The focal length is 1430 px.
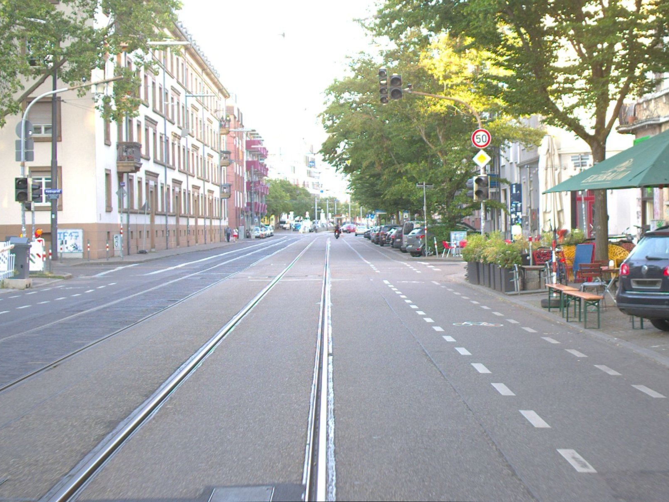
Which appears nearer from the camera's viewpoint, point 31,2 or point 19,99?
point 31,2

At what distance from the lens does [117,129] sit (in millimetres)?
68890

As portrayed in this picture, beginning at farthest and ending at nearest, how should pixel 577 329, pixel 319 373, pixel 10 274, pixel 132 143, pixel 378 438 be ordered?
1. pixel 132 143
2. pixel 10 274
3. pixel 577 329
4. pixel 319 373
5. pixel 378 438

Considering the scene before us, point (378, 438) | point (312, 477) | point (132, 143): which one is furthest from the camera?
point (132, 143)

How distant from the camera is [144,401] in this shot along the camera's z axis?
12.8m

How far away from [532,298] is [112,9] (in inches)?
1669

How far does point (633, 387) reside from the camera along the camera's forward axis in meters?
13.9

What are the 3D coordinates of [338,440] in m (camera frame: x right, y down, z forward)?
(0.03, 1.36, 10.36)

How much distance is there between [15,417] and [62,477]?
117 inches

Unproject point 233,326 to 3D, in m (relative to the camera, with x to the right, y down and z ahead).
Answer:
(-1.54, 1.16, 21.99)

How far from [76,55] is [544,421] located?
57486 mm

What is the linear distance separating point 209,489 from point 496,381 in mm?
6308

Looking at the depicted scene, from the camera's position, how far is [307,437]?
10328 millimetres

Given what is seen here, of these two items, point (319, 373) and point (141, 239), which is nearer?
point (319, 373)

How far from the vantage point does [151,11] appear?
58.9 metres

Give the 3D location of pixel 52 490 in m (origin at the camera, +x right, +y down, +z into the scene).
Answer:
(-1.64, 1.39, 8.37)

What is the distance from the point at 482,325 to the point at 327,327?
8.20ft

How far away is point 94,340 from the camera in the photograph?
1978cm

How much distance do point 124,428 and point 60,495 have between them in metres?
2.76

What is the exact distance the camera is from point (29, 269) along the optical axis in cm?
4128

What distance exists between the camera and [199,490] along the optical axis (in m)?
8.36

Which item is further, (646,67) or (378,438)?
(646,67)

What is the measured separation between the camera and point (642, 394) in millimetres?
13292
